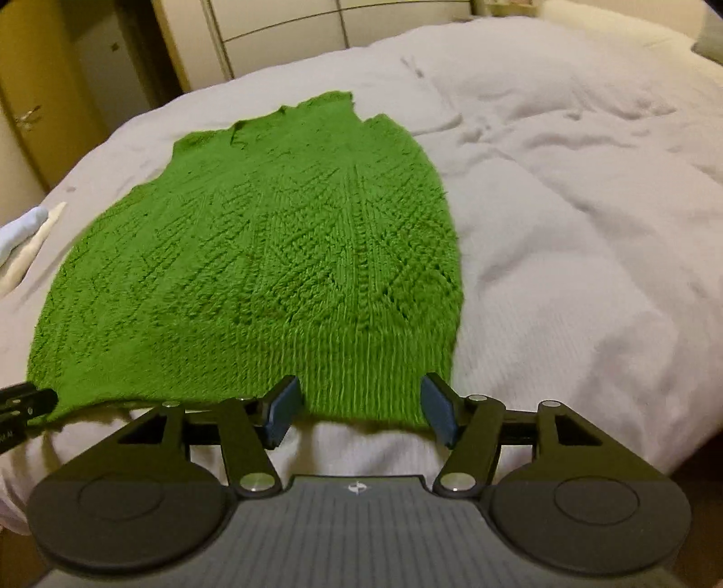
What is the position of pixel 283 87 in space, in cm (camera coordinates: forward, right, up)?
(64.7, -18.3, 51.7)

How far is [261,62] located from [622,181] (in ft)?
6.831

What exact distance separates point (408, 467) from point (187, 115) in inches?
35.03

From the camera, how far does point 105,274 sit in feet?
0.759

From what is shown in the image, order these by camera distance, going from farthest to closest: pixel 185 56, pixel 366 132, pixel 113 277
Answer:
pixel 185 56
pixel 366 132
pixel 113 277

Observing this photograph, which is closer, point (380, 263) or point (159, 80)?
point (380, 263)

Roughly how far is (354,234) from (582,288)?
5.45 inches

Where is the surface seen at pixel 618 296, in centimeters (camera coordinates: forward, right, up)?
(15.6, 15.0, 0.8)

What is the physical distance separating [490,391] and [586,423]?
6.7cm

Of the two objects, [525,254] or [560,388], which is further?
[525,254]

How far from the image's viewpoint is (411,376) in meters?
0.149

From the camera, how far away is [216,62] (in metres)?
1.486

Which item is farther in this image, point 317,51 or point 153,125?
point 317,51

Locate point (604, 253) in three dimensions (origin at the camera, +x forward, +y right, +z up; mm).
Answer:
(180, 161, 38)

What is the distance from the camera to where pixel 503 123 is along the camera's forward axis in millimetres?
353

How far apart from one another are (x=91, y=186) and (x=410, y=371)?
759mm

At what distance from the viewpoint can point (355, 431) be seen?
0.146m

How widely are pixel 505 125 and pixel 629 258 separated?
10.43 inches

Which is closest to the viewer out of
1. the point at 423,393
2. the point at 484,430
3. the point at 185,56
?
the point at 484,430

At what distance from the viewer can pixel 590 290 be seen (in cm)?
16.3

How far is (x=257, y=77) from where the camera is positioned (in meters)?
0.841

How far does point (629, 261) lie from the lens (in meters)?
0.170

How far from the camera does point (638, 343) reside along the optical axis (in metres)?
0.137
